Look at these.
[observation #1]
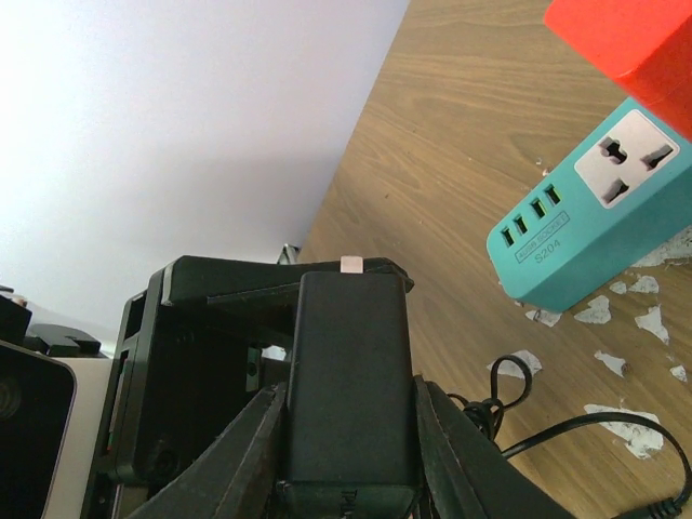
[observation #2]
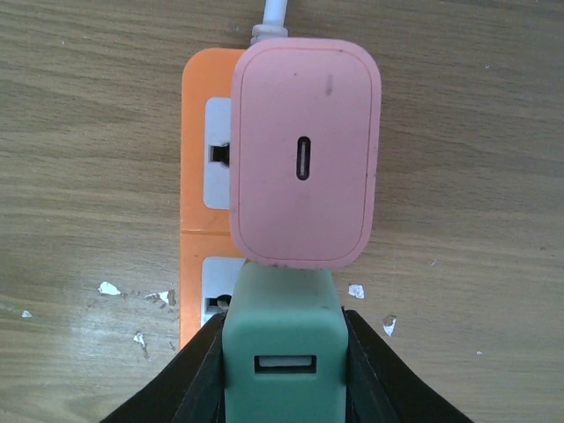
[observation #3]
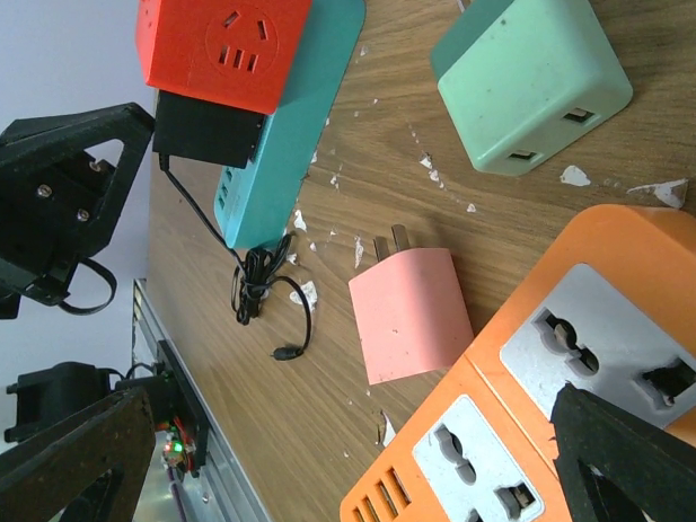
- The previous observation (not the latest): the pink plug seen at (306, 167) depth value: 6.2 centimeters.
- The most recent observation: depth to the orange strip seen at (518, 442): 10.9 centimeters.
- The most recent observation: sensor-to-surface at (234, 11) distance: 17.8 centimeters.
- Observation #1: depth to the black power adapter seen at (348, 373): 8.5 centimeters.
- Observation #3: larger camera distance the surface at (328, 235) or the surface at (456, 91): The surface at (328, 235).
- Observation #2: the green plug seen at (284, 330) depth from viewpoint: 7.0 centimeters.
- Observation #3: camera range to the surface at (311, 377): 25.8 centimeters.
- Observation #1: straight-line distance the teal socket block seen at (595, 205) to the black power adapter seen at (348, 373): 15.4 centimeters.
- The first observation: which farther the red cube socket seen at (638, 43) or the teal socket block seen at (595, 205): The teal socket block.
